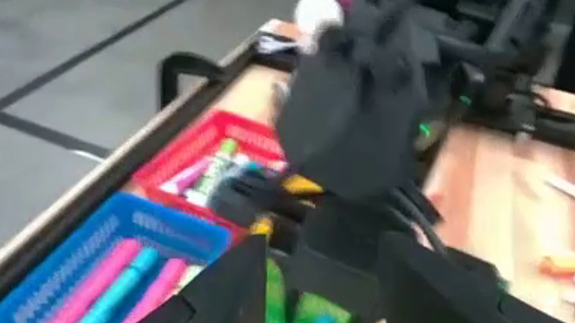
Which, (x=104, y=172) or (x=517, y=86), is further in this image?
(x=517, y=86)

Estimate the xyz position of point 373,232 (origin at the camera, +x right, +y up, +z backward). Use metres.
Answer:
(0.043, -0.036, -0.247)

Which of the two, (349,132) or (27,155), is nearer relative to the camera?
(349,132)

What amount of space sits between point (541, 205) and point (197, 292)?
0.591 metres

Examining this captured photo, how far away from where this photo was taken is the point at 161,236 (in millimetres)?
434

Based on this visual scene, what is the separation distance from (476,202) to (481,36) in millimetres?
368

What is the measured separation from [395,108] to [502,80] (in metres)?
0.553

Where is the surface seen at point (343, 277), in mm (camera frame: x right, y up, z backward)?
(27, -57, -238)

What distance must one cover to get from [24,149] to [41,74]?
63.0cm

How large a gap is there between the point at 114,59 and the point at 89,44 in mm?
225

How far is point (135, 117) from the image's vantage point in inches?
85.06

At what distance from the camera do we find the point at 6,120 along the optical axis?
2039 mm

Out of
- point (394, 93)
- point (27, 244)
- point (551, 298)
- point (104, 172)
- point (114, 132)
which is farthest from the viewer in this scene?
point (114, 132)

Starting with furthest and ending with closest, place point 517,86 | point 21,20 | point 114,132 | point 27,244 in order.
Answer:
point 21,20 > point 114,132 > point 517,86 > point 27,244

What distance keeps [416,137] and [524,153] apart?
0.527 metres

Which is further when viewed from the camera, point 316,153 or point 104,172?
point 104,172

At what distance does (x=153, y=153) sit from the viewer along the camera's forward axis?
554 millimetres

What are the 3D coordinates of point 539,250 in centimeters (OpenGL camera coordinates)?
(26.7, -9.4, -51.3)

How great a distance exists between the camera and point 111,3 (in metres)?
3.176

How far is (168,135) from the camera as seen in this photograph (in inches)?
22.86

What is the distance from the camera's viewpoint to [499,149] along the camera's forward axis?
26.04 inches

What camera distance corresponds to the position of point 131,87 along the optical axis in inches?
92.86

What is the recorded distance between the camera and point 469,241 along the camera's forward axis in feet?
1.681
